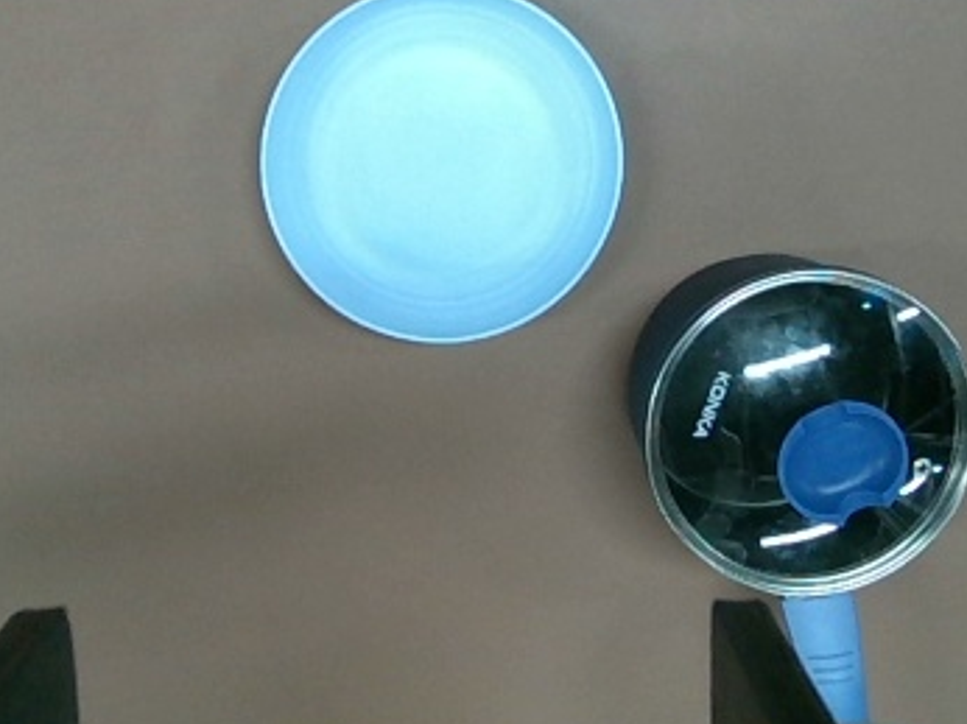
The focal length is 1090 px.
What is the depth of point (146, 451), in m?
0.635
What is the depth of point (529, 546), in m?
0.645
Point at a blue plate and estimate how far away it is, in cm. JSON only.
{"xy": [442, 157], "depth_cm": 61.7}
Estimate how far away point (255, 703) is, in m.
0.653
